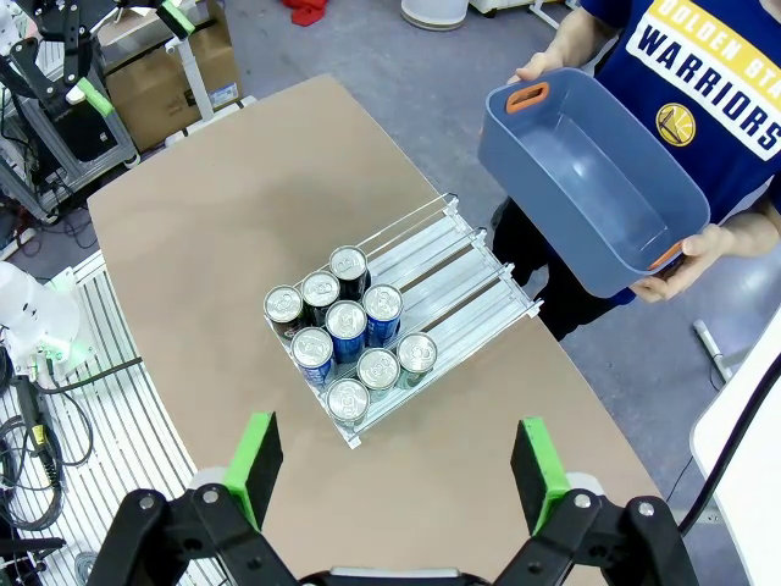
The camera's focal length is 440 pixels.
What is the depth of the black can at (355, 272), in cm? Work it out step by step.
Physical size ~ 4.2 cm
Endpoints: (336, 276), (367, 270)
Apparent size = sqrt((367 - 336)**2 + (276 - 270)**2) = 32 px
Depth = focal length * physical size / apparent size = 440 * 4.2 / 32 = 57.8 cm
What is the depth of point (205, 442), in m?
0.611
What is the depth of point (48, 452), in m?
0.656
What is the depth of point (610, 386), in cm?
163.4
